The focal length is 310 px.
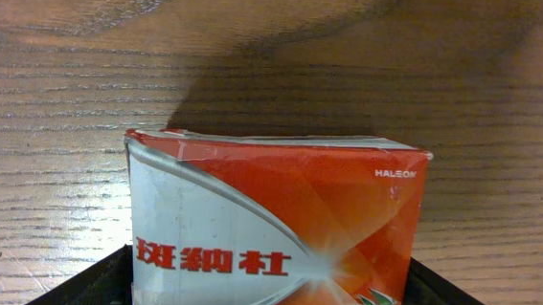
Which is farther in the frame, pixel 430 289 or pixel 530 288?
pixel 530 288

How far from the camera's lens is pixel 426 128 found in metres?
0.11

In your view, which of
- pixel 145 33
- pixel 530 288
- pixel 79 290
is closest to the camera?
pixel 79 290

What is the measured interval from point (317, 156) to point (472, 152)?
7.2 cm

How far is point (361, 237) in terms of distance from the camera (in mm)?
70

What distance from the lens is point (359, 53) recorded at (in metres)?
0.10

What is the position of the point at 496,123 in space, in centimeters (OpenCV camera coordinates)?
(7.6, -1.0, 10.7)

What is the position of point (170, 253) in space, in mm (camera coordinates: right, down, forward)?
(-22, 23, 68)

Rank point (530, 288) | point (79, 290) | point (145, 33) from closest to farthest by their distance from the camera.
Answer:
1. point (79, 290)
2. point (145, 33)
3. point (530, 288)

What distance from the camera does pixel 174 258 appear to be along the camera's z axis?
0.07 m

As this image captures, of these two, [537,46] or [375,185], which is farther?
[537,46]

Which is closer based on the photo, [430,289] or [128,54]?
[430,289]

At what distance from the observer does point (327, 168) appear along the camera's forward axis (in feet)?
0.22

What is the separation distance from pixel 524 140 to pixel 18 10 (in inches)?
6.62

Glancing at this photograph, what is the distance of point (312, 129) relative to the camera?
103 mm

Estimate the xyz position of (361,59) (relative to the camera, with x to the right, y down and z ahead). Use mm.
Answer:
(28, -29, 100)

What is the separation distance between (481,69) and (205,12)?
90 millimetres

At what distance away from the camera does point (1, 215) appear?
0.10 m

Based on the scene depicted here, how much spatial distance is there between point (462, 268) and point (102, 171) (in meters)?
0.13

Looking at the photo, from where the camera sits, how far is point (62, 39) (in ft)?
0.31

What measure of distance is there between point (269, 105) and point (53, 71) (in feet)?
0.23

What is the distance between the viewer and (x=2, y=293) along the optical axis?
0.357 feet

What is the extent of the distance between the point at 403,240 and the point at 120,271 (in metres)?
0.07
